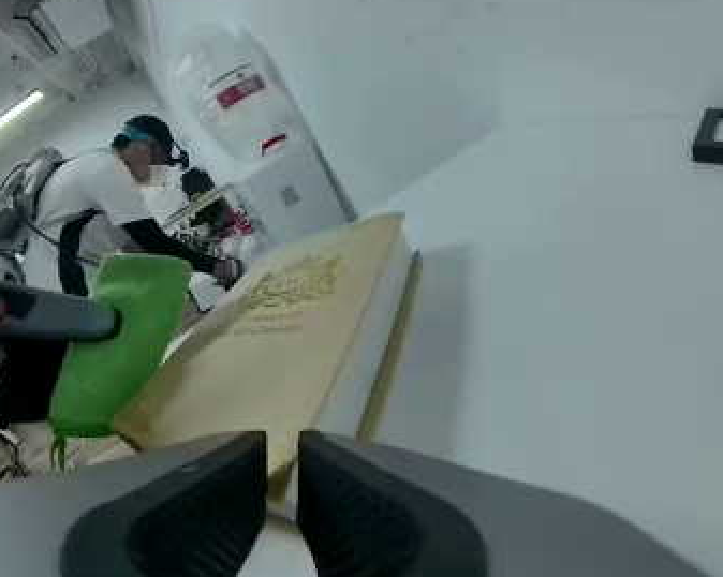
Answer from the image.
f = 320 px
Please report the distance between the lens and the cloth at <116, 346>. I need it in m. Use a full sentence.
The camera sees the cloth at <116, 346> at a depth of 0.181 m.
Please report the distance between the lens and the book at <286, 318>. I need it in m. Use a full sentence.
The camera sees the book at <286, 318> at a depth of 0.195 m.
Please report the distance between the lens and the surface at <230, 24>. I need it in m. Use a full sentence.
The camera sees the surface at <230, 24> at a depth of 0.936 m.
Please report the distance between the lens and the surface at <52, 97>. I need it in m. Use a full sentence.
The camera sees the surface at <52, 97> at a depth of 2.740 m.
Please report the distance between the lens and the surface at <417, 224>. I need it in m. Use a full sentence.
The camera sees the surface at <417, 224> at a depth of 0.348 m.
Please report the distance between the lens and the surface at <359, 78>. I need it in m. Use a full sentence.
The camera sees the surface at <359, 78> at a depth of 0.674 m.
In the actual world, the book at <286, 318> is how far from the cloth at <116, 346>? I need it in m. Use a full sentence.
The 3D distance between the book at <286, 318> and the cloth at <116, 346> comes to 0.123 m.
